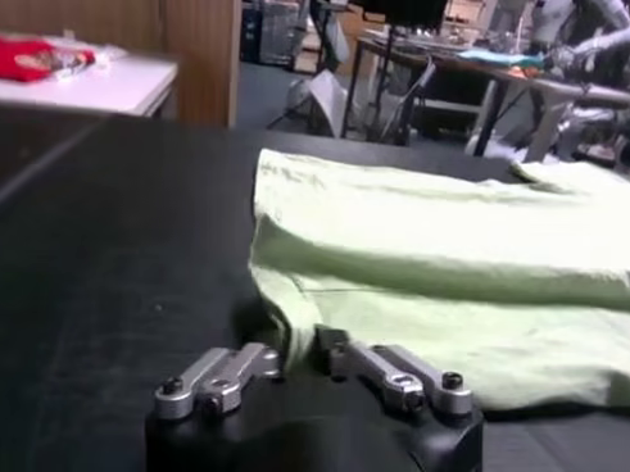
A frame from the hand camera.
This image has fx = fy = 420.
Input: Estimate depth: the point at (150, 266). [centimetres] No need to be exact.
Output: Around 26 cm
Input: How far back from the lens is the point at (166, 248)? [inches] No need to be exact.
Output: Around 11 in
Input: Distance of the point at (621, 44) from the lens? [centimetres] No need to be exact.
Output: Around 230 cm
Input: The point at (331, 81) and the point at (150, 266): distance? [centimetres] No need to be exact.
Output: Around 322 cm
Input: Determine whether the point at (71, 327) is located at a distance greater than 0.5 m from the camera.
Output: No
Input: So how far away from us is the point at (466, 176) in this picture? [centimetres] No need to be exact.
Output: Around 52 cm
